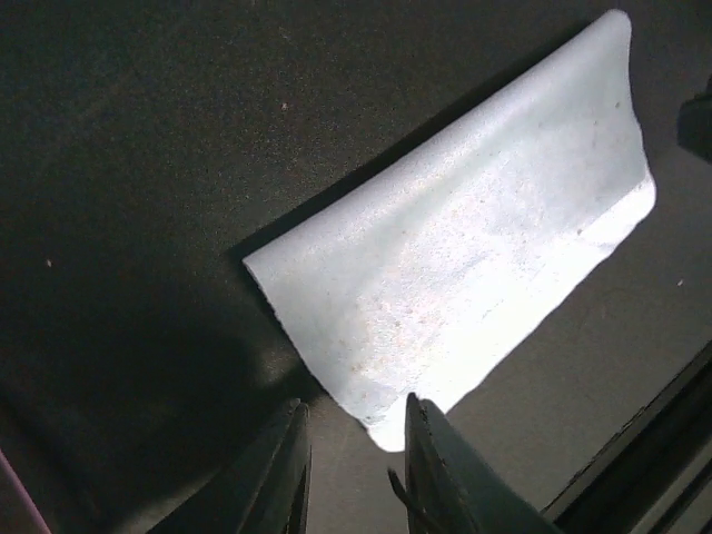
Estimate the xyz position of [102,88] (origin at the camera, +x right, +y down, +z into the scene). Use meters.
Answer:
(-0.051, -0.037, 0.087)

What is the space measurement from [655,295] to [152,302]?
0.182 m

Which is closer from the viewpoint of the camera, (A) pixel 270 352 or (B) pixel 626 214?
(A) pixel 270 352

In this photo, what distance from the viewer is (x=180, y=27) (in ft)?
0.300

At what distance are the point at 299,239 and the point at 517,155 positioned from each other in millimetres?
74

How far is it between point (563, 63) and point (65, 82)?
0.137 meters

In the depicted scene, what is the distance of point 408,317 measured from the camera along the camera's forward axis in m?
0.122

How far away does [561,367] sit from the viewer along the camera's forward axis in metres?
0.153

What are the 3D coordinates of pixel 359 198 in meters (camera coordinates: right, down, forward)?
(0.001, -0.018, 0.111)

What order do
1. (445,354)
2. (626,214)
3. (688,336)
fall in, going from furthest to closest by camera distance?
(688,336), (626,214), (445,354)

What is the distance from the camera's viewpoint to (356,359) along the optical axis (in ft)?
0.383

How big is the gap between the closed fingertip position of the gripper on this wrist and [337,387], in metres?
0.021

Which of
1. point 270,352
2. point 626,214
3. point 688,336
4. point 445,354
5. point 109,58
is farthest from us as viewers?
point 688,336

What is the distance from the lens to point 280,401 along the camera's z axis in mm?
110

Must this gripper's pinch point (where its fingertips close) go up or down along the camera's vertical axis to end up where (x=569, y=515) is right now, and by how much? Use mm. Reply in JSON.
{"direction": "down", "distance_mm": 64}

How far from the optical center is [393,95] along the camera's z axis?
0.377ft

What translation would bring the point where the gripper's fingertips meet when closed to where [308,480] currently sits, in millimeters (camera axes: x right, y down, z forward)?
(-13, 20, 14)

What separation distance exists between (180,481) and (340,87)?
0.102 m

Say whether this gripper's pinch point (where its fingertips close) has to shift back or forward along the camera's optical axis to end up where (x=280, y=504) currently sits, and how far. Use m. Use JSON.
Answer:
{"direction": "back", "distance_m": 0.020}

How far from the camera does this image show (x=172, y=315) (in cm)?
9.7

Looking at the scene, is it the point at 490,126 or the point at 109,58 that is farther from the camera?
the point at 490,126

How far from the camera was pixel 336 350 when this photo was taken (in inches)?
4.49

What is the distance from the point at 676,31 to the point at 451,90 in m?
0.110

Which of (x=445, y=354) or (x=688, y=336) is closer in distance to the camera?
(x=445, y=354)

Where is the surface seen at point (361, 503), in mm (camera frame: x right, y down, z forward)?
(1, 66, 123)

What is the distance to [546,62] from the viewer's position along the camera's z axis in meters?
0.135

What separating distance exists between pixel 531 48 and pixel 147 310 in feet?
0.433
